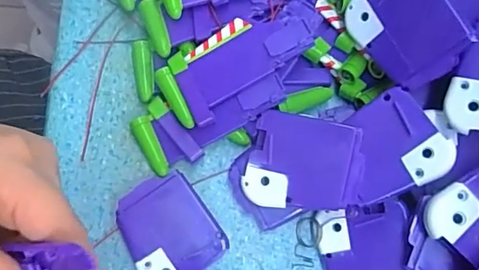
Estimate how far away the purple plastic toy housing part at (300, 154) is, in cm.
25.7
